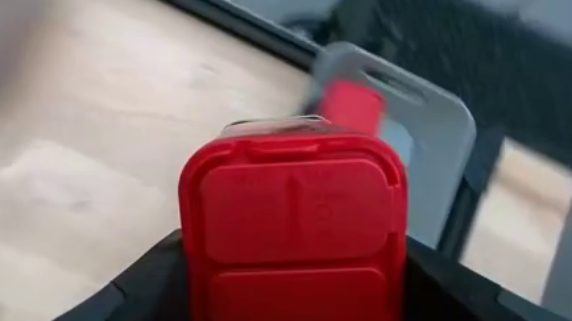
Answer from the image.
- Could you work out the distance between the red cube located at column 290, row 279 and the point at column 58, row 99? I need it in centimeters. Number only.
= 34
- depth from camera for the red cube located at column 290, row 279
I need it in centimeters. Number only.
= 9
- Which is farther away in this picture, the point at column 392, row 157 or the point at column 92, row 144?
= point at column 92, row 144
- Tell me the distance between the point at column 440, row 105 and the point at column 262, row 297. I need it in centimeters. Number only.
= 31
